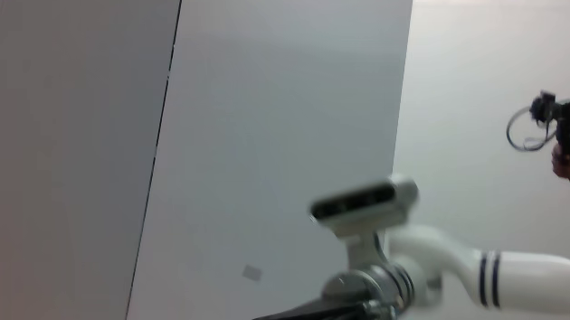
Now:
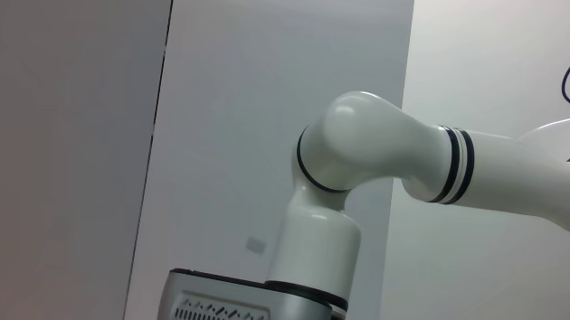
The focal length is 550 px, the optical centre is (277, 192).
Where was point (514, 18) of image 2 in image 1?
[509, 48]
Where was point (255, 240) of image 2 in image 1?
[252, 268]
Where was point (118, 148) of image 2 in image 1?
[121, 177]
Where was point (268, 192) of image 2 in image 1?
[265, 221]
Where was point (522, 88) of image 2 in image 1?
[517, 116]
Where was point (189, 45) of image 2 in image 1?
[191, 77]
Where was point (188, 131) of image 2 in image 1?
[189, 160]
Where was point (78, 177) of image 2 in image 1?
[81, 206]
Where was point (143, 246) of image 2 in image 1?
[142, 272]
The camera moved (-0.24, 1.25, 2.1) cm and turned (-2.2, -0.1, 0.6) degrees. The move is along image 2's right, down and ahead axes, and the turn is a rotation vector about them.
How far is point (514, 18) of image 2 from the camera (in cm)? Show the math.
Same point in image 1: (509, 48)
Lens distortion: small
With the camera's turn undone = (509, 48) rotated by (2.2, 0.1, -0.6) degrees = (511, 23)
Parallax in y = 23 − 18 = 5 px, too small to triangulate
Estimated depth ≈ 226.6 cm
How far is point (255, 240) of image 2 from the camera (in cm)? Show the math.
Same point in image 1: (252, 268)
Lens distortion: small
With the camera's turn undone = (252, 268) rotated by (2.2, 0.1, -0.6) degrees = (254, 247)
Parallax in y = 247 − 240 = 7 px, too small to triangulate
Estimated depth ≈ 87.1 cm
